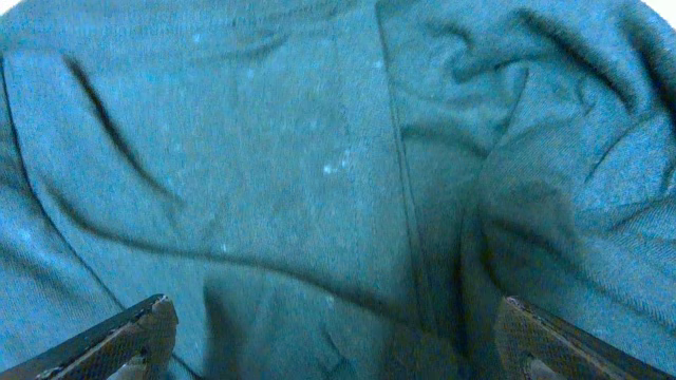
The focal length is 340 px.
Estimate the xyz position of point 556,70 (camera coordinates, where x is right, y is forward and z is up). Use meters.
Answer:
(0.087, 0.133, 0.046)

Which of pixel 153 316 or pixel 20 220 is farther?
pixel 20 220

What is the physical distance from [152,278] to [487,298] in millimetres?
120

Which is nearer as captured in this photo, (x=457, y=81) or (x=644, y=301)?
(x=644, y=301)

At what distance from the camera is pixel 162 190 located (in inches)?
5.37

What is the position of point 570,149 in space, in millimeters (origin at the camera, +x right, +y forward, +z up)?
(87, 125, 14)

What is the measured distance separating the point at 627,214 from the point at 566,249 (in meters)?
0.027

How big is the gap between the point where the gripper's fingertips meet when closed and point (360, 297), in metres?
0.027

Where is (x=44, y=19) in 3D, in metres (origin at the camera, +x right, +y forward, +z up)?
(-0.137, 0.161, 0.080)

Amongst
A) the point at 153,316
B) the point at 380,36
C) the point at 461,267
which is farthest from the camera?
the point at 380,36

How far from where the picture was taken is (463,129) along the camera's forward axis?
132 millimetres

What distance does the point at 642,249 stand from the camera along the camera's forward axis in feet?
0.371

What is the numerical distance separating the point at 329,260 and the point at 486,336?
0.058m

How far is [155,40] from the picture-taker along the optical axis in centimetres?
15.3

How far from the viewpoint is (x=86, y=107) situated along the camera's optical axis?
0.479 feet

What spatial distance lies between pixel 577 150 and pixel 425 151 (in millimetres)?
55

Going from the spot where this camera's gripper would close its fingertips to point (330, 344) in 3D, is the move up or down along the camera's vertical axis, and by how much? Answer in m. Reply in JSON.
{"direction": "down", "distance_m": 0.019}

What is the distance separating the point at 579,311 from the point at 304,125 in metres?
0.114

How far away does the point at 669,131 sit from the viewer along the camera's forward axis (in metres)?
0.123

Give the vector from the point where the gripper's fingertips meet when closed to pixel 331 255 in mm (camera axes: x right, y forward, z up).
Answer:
(-1, 30, 10)

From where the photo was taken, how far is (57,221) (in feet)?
0.444

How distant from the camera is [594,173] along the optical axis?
0.401ft

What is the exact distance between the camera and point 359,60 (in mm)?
141

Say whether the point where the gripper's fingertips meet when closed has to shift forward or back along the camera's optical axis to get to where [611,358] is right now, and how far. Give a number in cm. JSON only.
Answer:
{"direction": "back", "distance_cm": 3.5}

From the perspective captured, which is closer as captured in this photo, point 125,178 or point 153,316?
point 153,316

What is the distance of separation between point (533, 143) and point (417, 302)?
7.3 cm

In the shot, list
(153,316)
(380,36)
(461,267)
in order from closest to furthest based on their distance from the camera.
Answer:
1. (153,316)
2. (461,267)
3. (380,36)
